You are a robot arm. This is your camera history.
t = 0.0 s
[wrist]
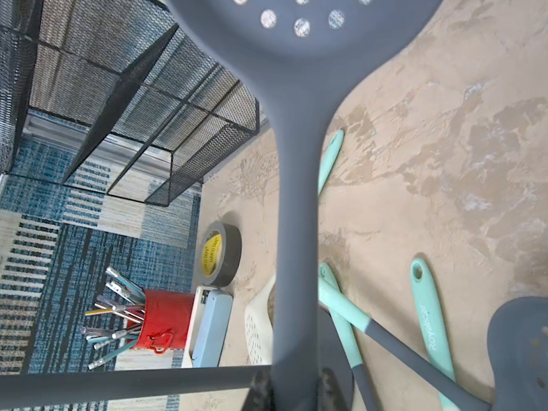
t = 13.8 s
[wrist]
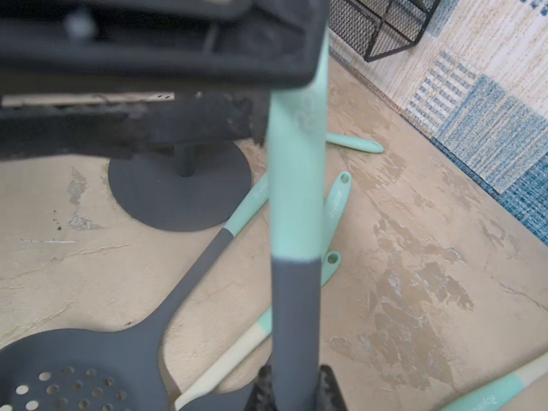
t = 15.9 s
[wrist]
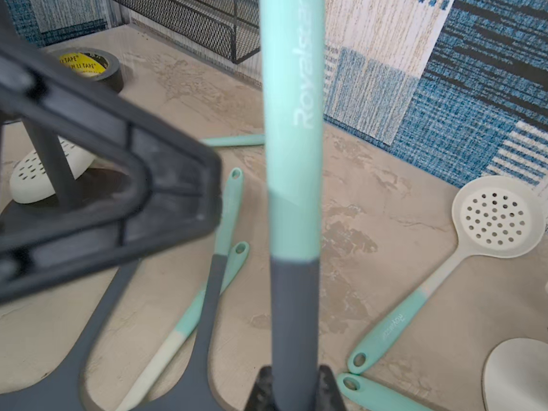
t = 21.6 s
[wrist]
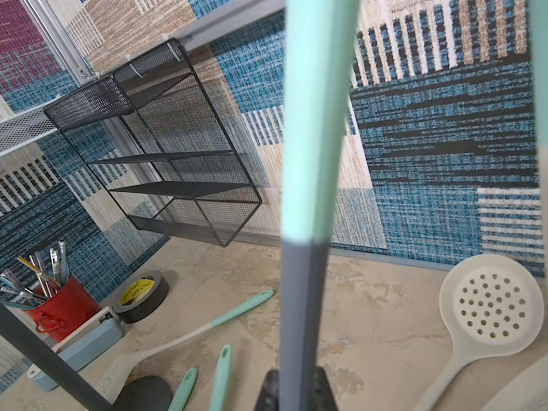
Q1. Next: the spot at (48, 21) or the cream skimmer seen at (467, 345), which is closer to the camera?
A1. cream skimmer seen at (467, 345)

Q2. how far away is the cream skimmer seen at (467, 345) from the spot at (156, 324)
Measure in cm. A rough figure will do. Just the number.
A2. 51

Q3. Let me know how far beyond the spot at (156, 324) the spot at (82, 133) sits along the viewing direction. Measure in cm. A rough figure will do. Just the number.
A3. 19

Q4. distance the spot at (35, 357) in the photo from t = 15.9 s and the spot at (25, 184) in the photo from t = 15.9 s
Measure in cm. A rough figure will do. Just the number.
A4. 17

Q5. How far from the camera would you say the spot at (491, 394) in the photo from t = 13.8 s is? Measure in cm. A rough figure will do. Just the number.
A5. 27

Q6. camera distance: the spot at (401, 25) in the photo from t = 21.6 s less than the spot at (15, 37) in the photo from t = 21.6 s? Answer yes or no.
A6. Yes

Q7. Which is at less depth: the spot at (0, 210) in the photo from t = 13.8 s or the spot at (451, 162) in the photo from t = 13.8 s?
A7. spot at (0, 210) in the photo from t = 13.8 s

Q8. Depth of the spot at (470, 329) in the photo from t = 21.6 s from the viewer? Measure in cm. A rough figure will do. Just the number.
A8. 36

